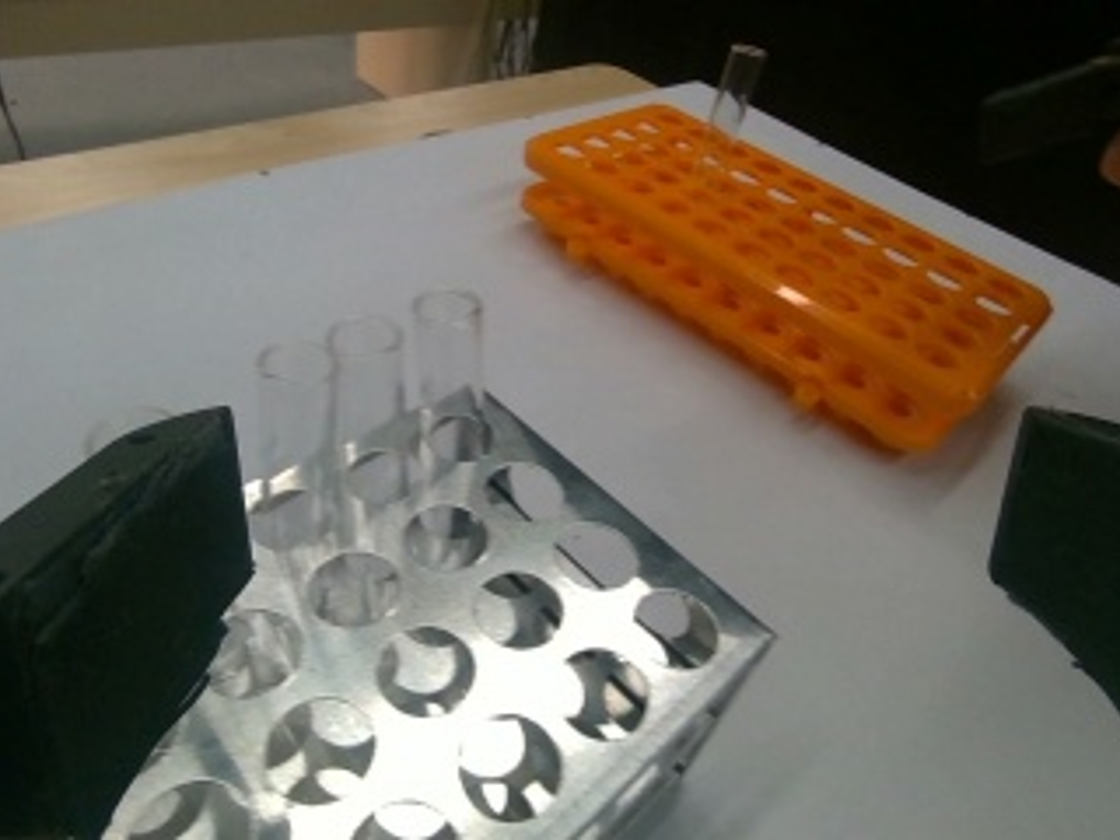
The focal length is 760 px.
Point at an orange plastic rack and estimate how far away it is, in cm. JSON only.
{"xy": [852, 306], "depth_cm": 32.4}
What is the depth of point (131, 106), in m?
1.858
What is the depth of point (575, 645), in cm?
15.3
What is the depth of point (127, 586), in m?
0.067
